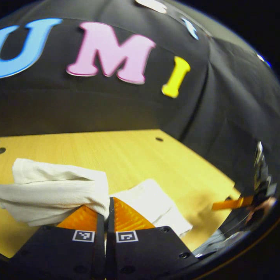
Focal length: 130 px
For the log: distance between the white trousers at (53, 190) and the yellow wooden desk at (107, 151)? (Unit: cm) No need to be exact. Close to 42 cm.
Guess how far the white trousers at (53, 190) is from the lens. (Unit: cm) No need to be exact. Approximately 9 cm.
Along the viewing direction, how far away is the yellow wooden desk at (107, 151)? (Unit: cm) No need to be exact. That's 50 cm.
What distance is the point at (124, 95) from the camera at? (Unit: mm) The point at (124, 95) sits about 546 mm away.
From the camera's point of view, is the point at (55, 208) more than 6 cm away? yes
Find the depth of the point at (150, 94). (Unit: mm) About 630 mm from the camera.
